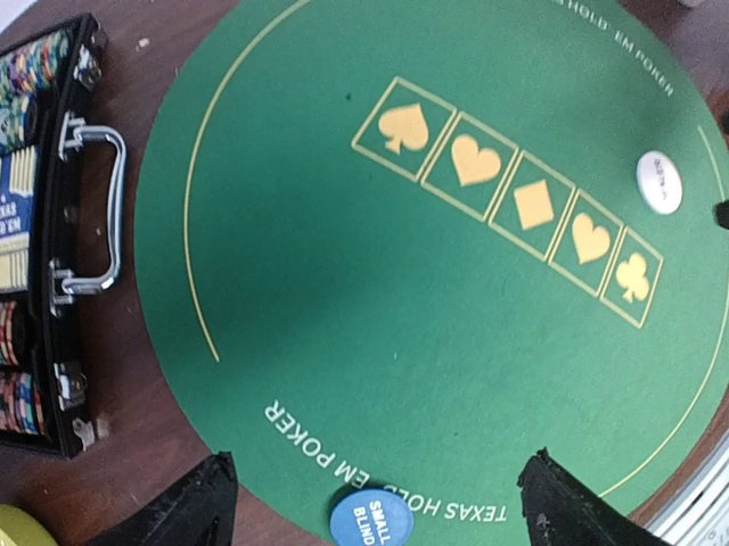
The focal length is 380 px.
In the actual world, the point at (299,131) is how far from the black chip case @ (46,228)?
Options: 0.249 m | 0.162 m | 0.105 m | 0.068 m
0.162 m
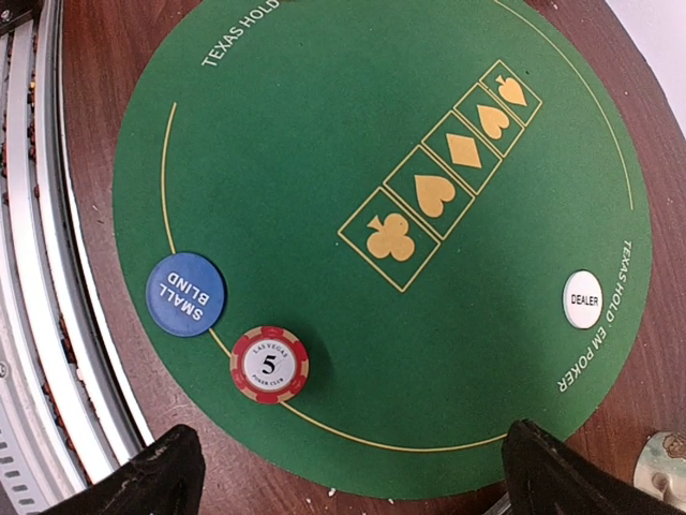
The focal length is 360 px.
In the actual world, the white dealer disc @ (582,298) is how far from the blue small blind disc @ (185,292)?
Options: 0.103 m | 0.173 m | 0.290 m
0.290 m
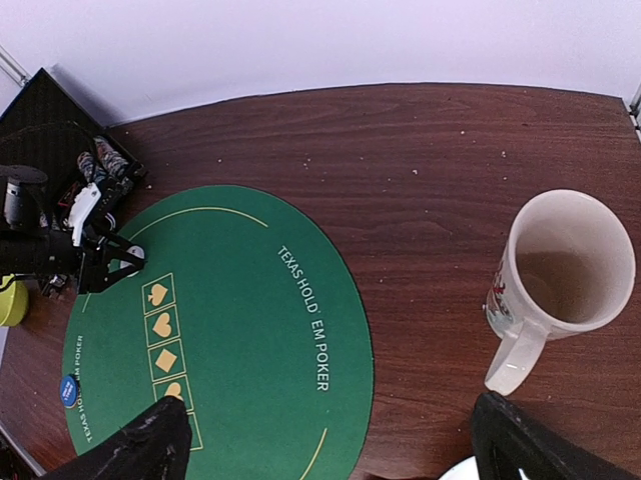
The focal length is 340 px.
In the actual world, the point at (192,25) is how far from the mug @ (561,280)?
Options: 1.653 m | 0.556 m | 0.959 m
0.556 m
